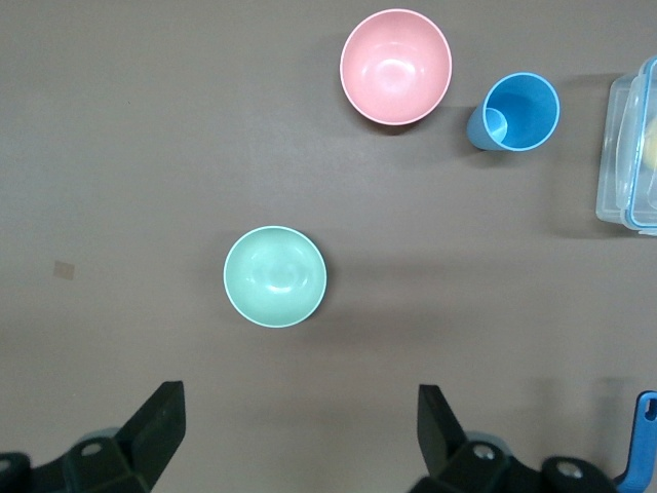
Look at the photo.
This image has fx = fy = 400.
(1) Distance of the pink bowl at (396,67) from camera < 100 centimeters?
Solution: Yes
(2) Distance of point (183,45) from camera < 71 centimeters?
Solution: Yes
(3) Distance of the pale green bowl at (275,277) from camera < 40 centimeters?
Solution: No
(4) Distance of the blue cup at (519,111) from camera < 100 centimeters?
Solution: Yes
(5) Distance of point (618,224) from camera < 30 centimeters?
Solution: No
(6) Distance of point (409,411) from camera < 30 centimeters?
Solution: No
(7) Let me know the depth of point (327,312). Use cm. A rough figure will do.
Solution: Approximately 57 centimeters.
